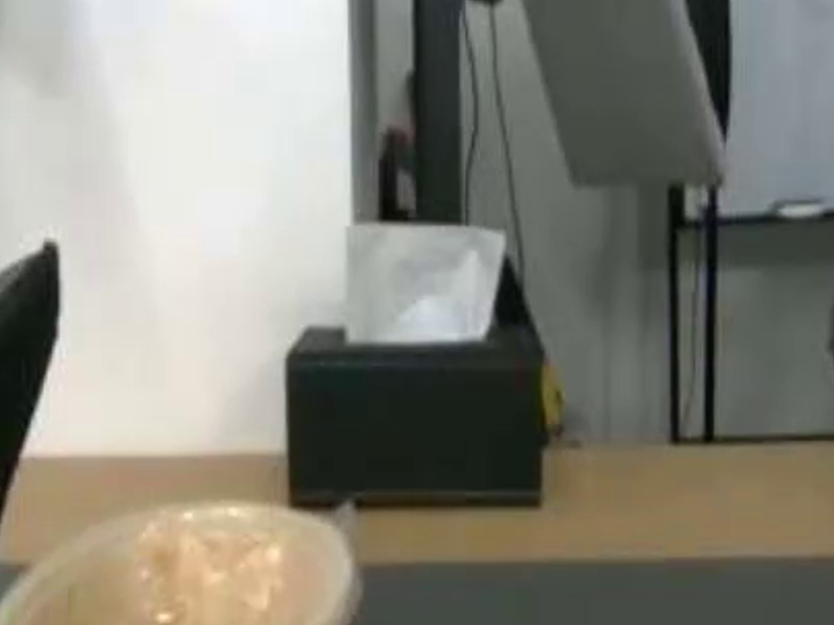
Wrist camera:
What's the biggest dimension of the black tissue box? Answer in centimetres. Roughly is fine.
Maybe 20 cm.
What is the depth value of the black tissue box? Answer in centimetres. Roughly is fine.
I'd estimate 78 cm.
